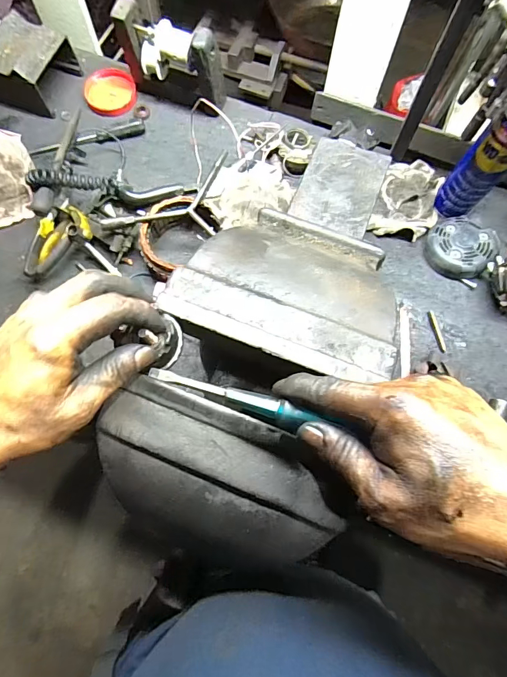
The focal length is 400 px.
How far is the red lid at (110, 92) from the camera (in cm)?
71.9
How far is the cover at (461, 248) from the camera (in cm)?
63.2
